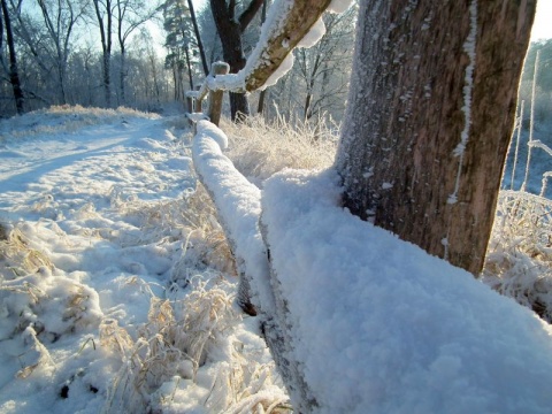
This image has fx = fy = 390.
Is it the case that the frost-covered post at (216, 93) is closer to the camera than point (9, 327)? no
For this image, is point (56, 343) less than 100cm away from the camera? no
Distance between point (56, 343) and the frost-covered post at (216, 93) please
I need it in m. 2.230m
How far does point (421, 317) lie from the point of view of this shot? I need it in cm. 82.4cm
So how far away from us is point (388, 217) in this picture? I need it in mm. 1006mm
